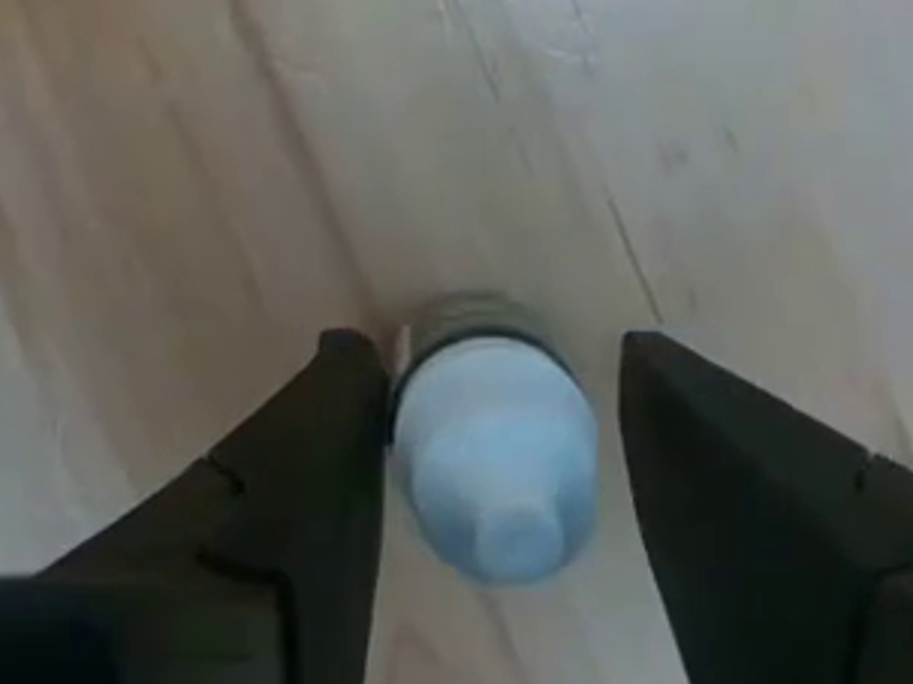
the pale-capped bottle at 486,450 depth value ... 8 cm
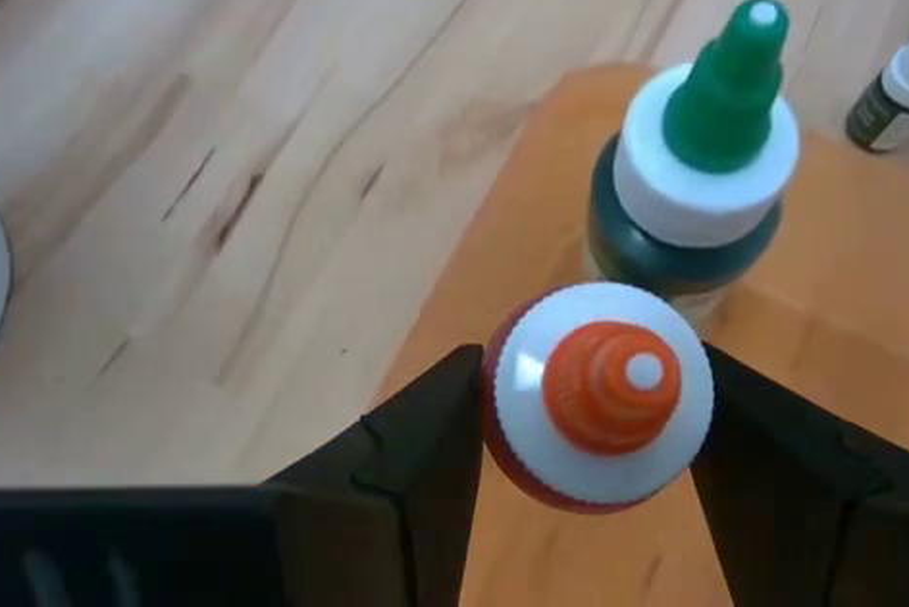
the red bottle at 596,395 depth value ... 8 cm
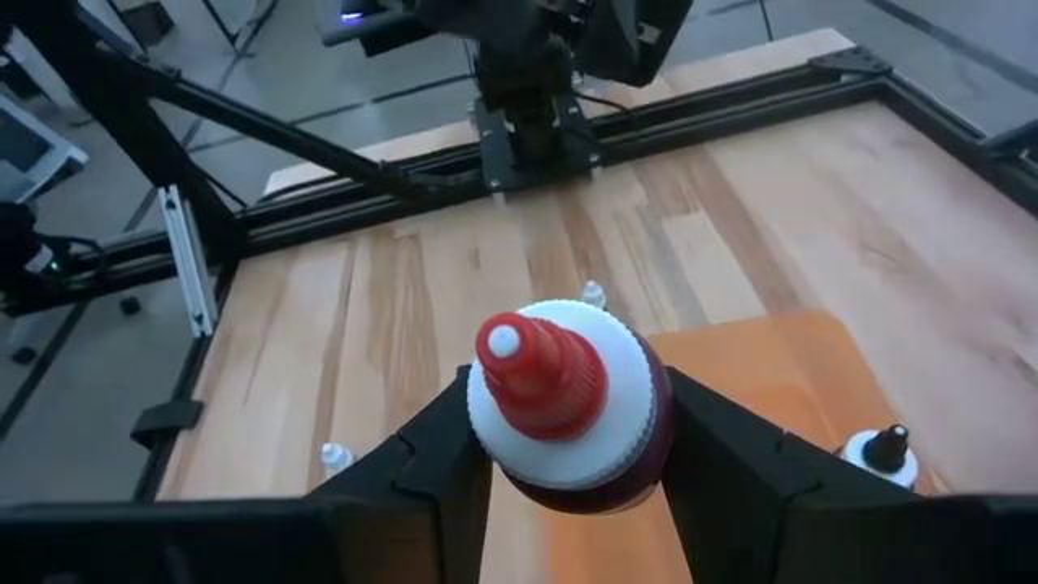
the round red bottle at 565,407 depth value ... 8 cm
